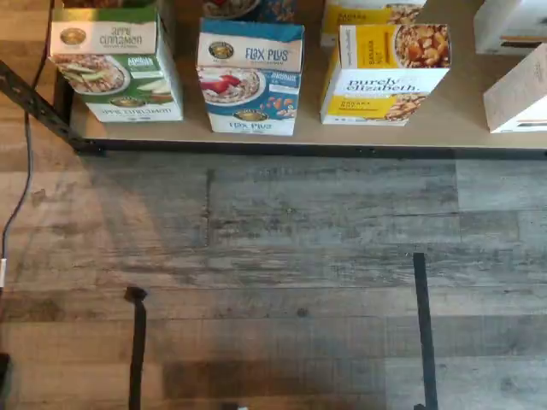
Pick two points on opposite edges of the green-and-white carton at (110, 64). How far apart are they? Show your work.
Real size: about 14.3 cm
Endpoints: (57, 66), (174, 63)
Size in the image = sqrt((174 - 57)^2 + (66 - 63)^2) = 117 px
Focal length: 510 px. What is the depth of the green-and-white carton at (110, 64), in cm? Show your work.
Distance = focal length * real size / size in the image = 510 * 14.3 / 117 = 62.3 cm
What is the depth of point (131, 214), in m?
0.853
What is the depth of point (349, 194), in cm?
86.5
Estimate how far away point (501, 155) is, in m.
0.857
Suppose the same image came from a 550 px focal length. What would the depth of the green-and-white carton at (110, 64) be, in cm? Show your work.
Distance = focal length * real size / size in the image = 550 * 14.3 / 117 = 67.2 cm
